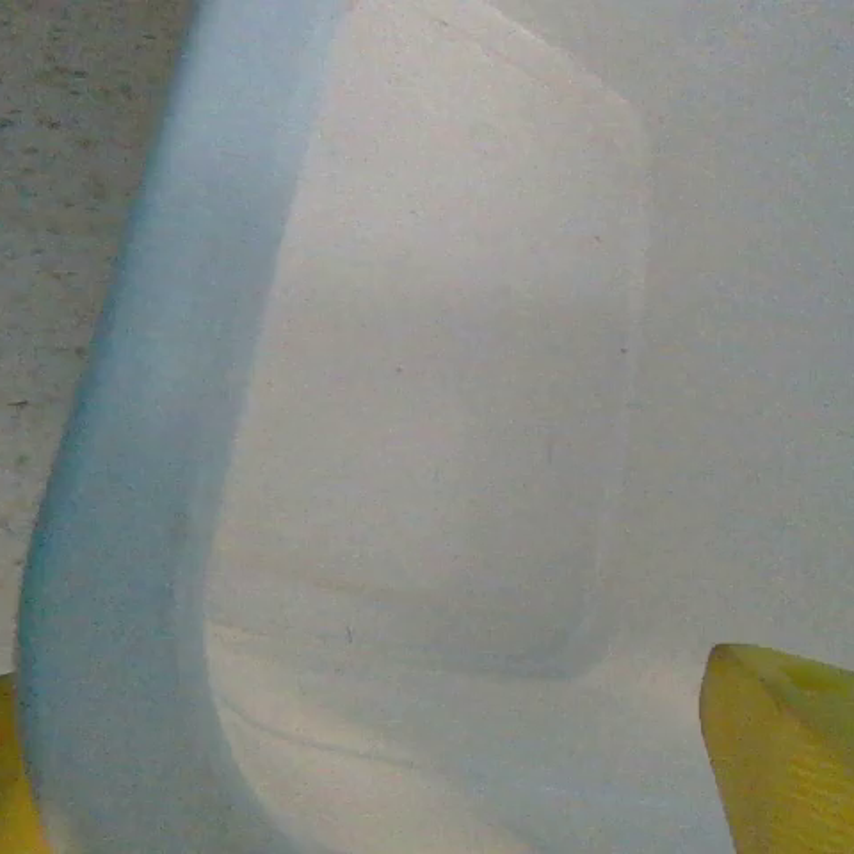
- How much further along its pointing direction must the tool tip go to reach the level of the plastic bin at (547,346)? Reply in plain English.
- About 17 cm.
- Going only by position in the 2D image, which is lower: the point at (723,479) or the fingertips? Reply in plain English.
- In the 2D image, the fingertips appear lower than the point at (723,479).
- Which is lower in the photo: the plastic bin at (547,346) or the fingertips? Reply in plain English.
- The fingertips are lower in the photo.
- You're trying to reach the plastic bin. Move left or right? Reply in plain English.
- Right, as far as I can tell.
